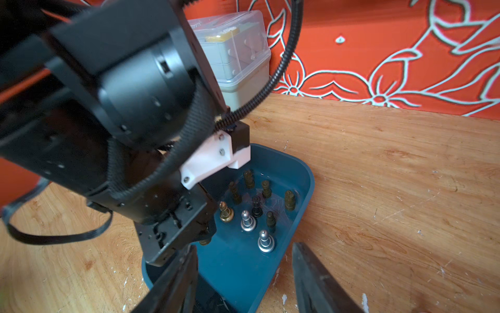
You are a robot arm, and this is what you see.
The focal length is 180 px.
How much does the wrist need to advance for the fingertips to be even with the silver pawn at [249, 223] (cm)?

Around 14.2 cm forward.

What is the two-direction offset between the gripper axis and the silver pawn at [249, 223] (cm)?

You'd move 0.5 cm right and 13.3 cm down.

